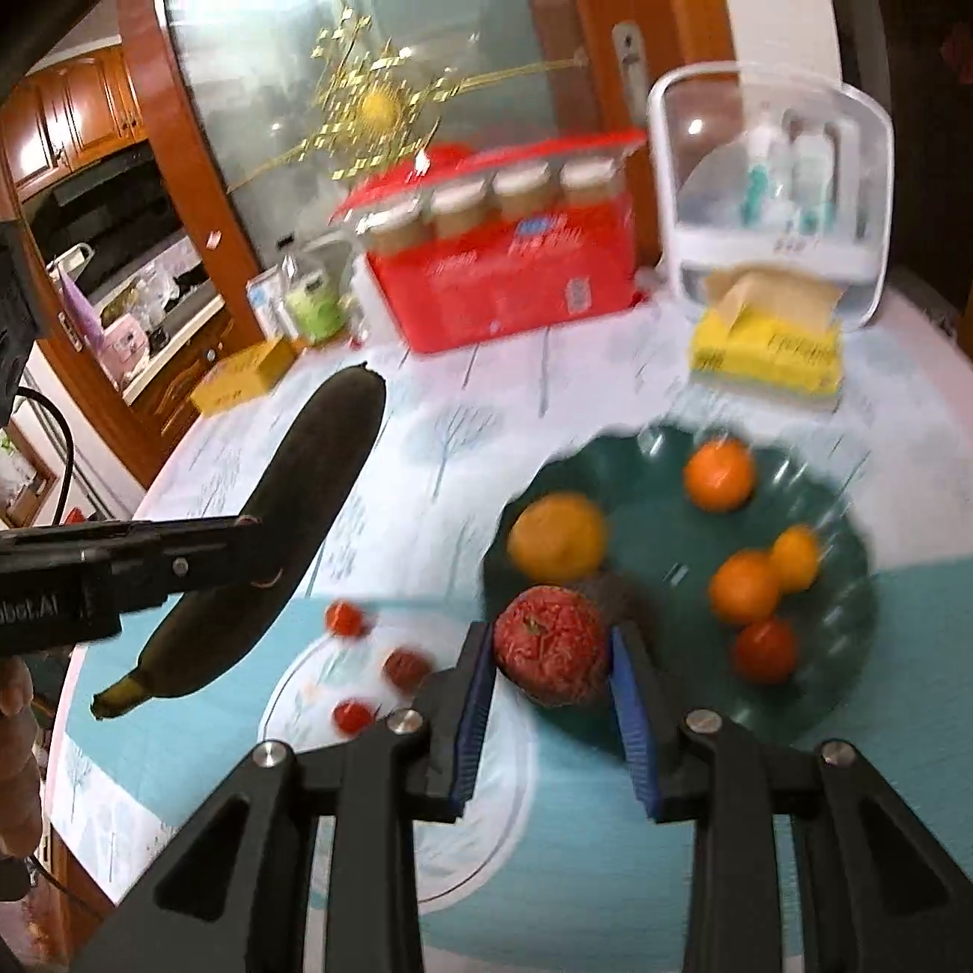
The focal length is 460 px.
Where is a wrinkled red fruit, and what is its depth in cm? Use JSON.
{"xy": [552, 653], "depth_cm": 10.5}
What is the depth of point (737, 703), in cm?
21.2
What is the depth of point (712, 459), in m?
0.281
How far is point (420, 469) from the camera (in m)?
0.387
